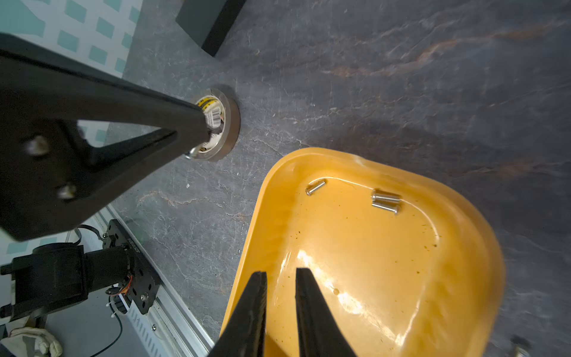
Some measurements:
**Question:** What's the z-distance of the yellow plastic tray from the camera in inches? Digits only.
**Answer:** 7.1

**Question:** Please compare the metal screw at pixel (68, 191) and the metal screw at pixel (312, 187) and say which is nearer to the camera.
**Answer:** metal screw at pixel (68, 191)

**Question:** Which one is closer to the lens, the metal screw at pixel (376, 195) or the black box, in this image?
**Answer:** metal screw

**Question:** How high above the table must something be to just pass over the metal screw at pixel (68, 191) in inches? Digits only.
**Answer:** 7.5

